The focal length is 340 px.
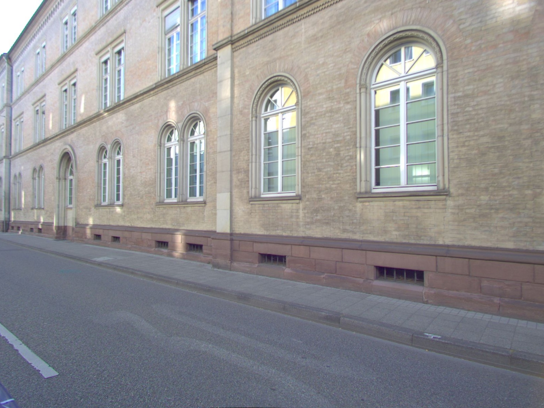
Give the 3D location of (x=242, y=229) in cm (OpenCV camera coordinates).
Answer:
(-75, 62, 856)

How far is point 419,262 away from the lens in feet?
18.9

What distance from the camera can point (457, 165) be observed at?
553 centimetres

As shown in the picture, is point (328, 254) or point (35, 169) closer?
point (328, 254)

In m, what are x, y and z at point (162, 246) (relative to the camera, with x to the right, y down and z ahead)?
(-3.86, 1.45, 11.72)

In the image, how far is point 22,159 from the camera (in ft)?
78.6

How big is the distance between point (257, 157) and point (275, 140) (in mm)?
800

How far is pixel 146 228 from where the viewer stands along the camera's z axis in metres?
12.2

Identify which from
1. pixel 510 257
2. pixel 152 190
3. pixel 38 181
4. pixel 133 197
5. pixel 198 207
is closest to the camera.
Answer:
pixel 510 257

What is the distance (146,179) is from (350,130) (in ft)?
27.3

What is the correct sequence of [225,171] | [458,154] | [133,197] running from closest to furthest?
[458,154] < [225,171] < [133,197]

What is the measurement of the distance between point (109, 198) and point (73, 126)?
18.2 ft

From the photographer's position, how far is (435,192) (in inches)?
223

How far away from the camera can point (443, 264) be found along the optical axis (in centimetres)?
554

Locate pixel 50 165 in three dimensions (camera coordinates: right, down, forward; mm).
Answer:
(-13348, -2286, 19591)

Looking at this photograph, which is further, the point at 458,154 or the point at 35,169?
the point at 35,169

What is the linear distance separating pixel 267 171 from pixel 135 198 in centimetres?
656

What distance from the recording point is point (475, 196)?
5.40m

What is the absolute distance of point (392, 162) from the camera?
6.92 m

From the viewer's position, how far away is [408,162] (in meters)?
6.21

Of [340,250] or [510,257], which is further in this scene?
[340,250]

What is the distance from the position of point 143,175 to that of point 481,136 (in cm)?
1066

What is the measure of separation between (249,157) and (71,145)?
540 inches
